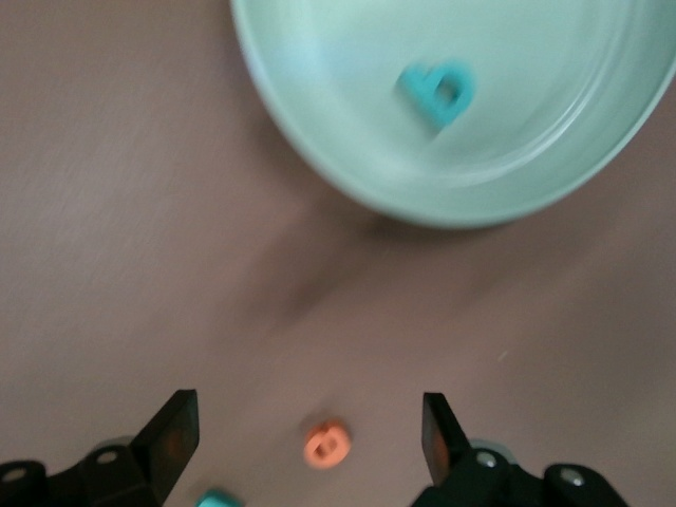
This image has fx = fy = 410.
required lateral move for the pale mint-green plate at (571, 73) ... right
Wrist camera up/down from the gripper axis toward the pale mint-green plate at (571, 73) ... up
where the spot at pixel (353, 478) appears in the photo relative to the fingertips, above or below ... below
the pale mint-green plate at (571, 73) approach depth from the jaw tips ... 1.9 inches
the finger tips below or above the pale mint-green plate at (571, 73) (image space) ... below
